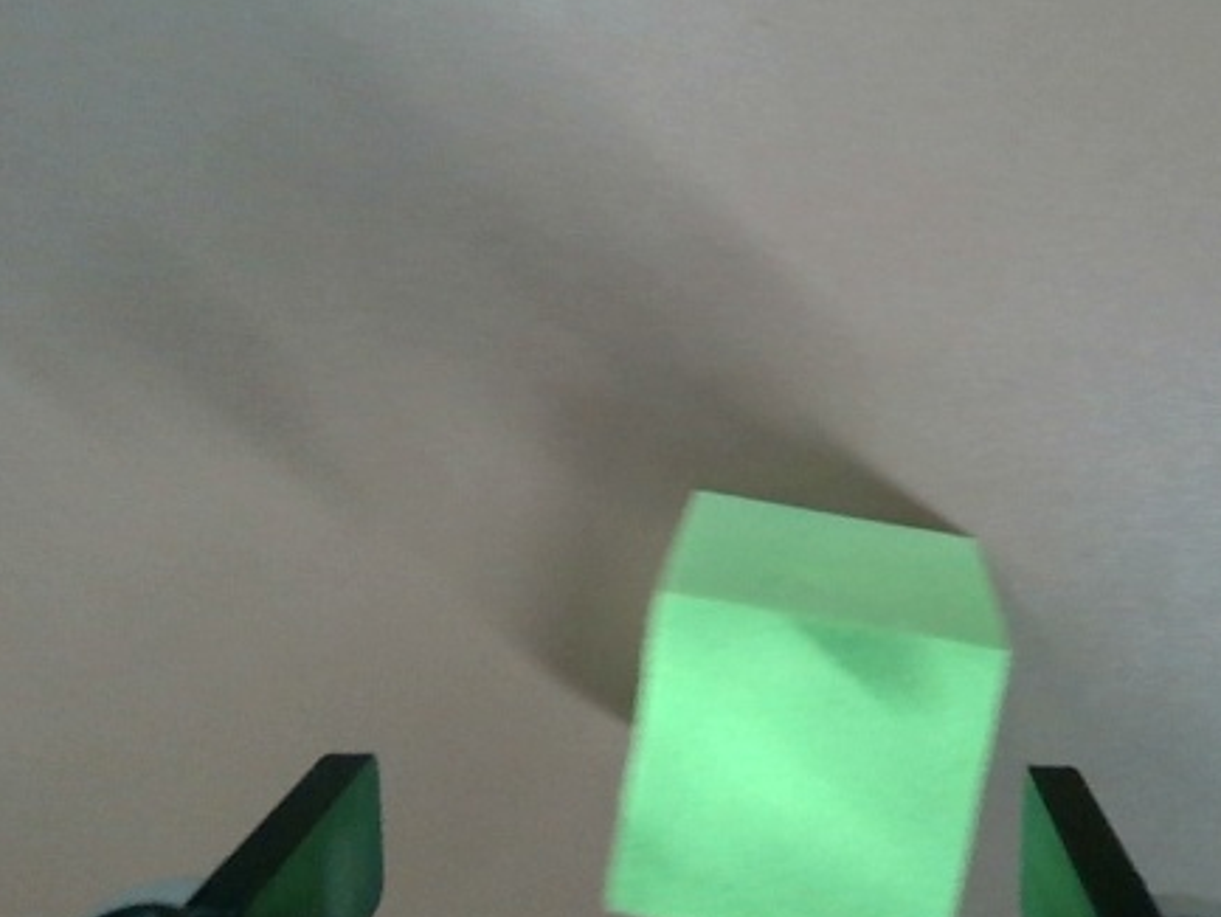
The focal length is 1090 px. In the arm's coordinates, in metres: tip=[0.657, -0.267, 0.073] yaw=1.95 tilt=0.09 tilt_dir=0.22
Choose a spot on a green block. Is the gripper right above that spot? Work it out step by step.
Green block: pixel (803, 732)
Where the gripper would land: (707, 781)
Gap right in the picture ≈ 0.015 m
Gap up in the picture ≈ 0.009 m
Picture right, in the arm's axes = (cos(yaw), sin(yaw)) = (cos(1.95), sin(1.95)) = (-0.370, 0.929)
Picture up, in the arm's axes = (-sin(yaw), cos(yaw)) = (-0.929, -0.370)
Move = gap right × picture right + gap up × picture up = 0.015 × (-0.370, 0.929) + 0.009 × (-0.929, -0.370) = (-0.014, 0.011) m
Goal = tip + move = (0.657, -0.267) + (-0.014, 0.011) = (0.643, -0.256) m
Length of the move = √((-0.014)² + 0.011²) = 0.018 m
Lined up (within 0.02 m)? 0.018 < 0.02, so yes
